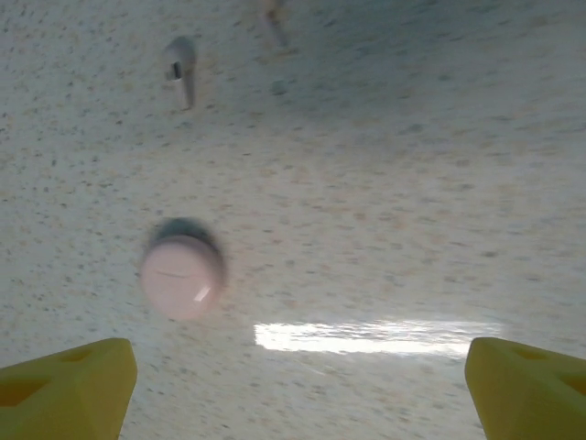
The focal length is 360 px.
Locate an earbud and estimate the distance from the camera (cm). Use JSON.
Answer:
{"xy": [181, 69], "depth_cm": 18.6}

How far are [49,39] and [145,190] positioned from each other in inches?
4.10

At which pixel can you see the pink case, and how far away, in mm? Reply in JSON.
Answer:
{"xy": [181, 275], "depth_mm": 195}

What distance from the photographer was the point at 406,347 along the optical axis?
0.646 ft

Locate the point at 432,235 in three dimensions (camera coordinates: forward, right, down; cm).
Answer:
(18.4, 7.1, 0.6)

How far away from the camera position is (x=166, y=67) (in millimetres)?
194

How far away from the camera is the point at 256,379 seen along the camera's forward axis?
219mm

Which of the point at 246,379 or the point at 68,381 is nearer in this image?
the point at 68,381

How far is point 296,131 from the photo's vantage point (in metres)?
0.189

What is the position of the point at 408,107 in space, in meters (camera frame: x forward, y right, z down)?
(0.176, 0.057, -0.057)

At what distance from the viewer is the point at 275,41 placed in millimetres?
182

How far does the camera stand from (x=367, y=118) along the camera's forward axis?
0.595 feet

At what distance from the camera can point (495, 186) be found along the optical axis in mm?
174

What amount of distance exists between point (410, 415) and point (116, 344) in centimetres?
17.8

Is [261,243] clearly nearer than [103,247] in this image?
Yes

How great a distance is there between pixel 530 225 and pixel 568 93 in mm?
62

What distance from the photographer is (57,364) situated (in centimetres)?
7.7

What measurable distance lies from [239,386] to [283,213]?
0.371 ft

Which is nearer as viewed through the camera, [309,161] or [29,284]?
[309,161]
